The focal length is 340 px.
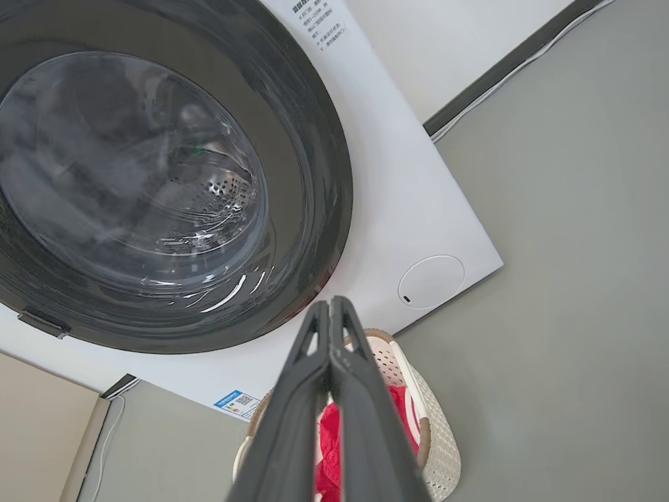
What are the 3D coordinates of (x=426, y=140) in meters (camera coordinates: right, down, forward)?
(0.110, -0.131, 0.406)

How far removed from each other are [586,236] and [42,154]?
73.3cm

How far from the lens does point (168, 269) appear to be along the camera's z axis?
0.48 metres

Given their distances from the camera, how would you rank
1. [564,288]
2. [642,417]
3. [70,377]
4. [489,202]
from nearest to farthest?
1. [642,417]
2. [564,288]
3. [489,202]
4. [70,377]

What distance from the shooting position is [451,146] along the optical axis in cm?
84.7

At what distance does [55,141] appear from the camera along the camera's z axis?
36.0 cm

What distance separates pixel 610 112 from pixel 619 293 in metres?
0.37

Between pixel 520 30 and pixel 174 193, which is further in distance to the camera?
pixel 520 30

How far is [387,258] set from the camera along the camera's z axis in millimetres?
505

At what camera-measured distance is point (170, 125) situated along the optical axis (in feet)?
1.25

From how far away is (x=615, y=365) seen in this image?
0.40 meters

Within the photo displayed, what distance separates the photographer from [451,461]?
39.4 centimetres

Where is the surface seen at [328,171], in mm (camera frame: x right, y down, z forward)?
(-6, -85, 368)

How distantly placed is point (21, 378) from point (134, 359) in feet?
3.46

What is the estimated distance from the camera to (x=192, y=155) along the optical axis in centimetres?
40.9

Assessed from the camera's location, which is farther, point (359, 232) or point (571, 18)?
point (571, 18)

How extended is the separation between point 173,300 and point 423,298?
390 millimetres

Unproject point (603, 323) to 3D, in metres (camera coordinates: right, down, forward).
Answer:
(0.347, 0.093, 0.436)

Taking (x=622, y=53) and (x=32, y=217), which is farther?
(x=622, y=53)

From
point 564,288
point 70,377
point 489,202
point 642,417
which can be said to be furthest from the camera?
point 70,377

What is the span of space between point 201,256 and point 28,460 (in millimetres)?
1252

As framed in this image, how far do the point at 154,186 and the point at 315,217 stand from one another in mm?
214

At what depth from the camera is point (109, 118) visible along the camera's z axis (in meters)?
0.36
